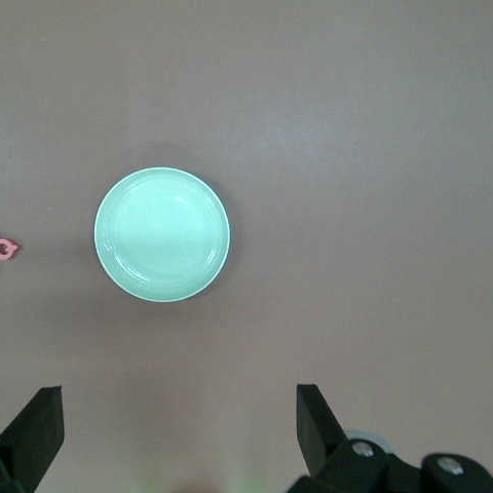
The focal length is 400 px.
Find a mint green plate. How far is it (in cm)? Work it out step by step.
Pixel: (160, 226)
Edges: (114, 186), (210, 282)
Apparent size = sqrt((210 - 114)^2 + (282 - 186)^2) = 136 px
Physical size: about 19.7 cm
Depth = focal length * physical size / apparent size = 400 * 19.7 / 136 = 57.9 cm
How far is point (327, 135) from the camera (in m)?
0.570
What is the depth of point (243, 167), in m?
0.583
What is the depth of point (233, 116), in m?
0.572
